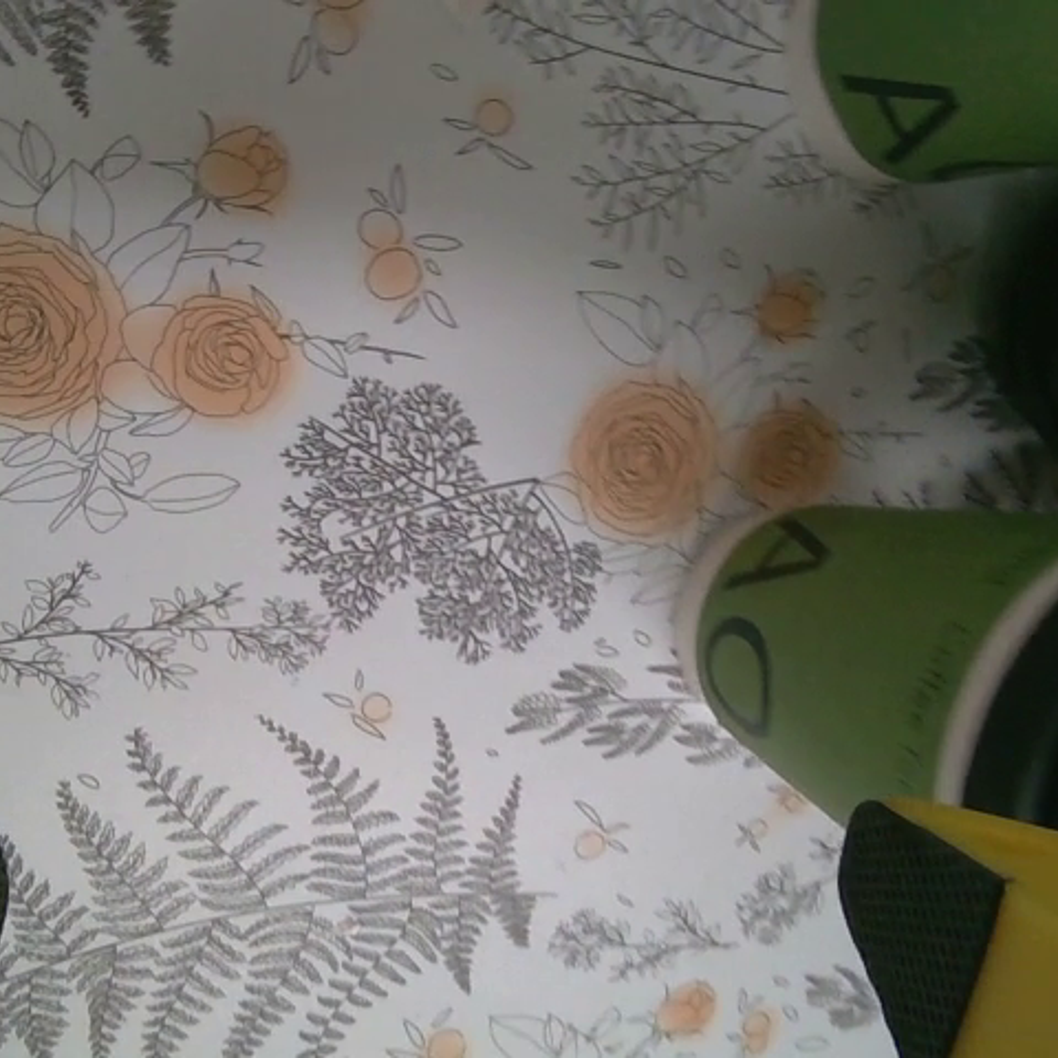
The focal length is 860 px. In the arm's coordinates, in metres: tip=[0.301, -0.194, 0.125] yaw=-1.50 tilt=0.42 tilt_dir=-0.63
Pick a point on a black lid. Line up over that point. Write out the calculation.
Black lid: at (1037, 770)
Spot straight below the gripper: (284, 617)
Gap right in the image ≈ 0.094 m
Gap up in the image ≈ -0.006 m
Image right, in the arm's axes = (cos(yaw), sin(yaw)) = (cos(-1.50), sin(-1.50)) = (0.071, -0.997)
Image up, in the arm's axes = (-sin(yaw), cos(yaw)) = (0.997, 0.071)
Move = gap right × image right + gap up × image up = 0.094 × (0.071, -0.997) + (-0.006) × (0.997, 0.071) = (0.001, -0.094) m
New position = tip + move = (0.301, -0.194) + (0.001, -0.094) = (0.302, -0.288) m
Length of the move = √(0.001² + (-0.094)²) = 0.094 m
Lined up before the move (within 0.02 m)? 0.094 ≥ 0.02, so no
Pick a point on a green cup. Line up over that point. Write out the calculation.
Green cup: at (913, 89)
Spot straight below the gripper: (284, 617)
Gap right in the image ≈ 0.129 m
Gap up in the image ≈ 0.111 m
Image right, in the arm's axes = (cos(yaw), sin(yaw)) = (cos(-1.50), sin(-1.50)) = (0.071, -0.997)
Image up, in the arm's axes = (-sin(yaw), cos(yaw)) = (0.997, 0.071)
Move = gap right × image right + gap up × image up = 0.129 × (0.071, -0.997) + 0.111 × (0.997, 0.071) = (0.120, -0.121) m
New position = tip + move = (0.301, -0.194) + (0.120, -0.121) = (0.421, -0.315) m
Length of the move = √(0.120² + (-0.121)²) = 0.170 m
Lined up before the move (within 0.02 m)? 0.170 ≥ 0.02, so no
